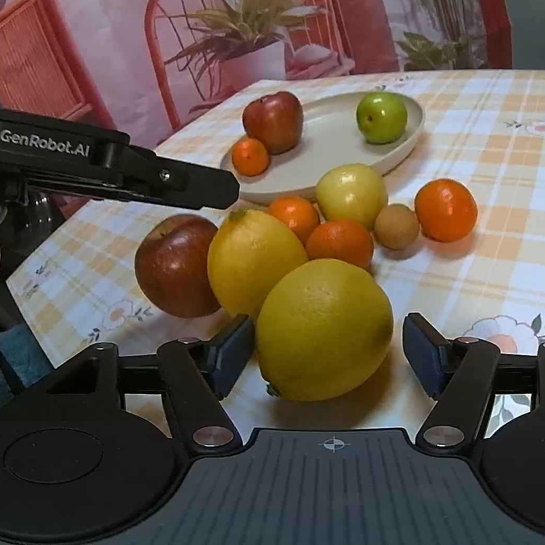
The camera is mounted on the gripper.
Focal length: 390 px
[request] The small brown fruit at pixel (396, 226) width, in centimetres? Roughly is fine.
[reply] About 3 centimetres across.
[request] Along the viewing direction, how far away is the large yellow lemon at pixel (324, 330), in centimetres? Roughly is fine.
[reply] Somewhere near 12 centimetres.
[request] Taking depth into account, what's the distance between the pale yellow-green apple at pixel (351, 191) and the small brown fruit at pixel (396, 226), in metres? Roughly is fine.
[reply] My estimate is 0.04 metres.
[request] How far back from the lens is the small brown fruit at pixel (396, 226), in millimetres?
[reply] It's 224 millimetres away.
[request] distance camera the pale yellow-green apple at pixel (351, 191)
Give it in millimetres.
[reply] That's 237 millimetres.
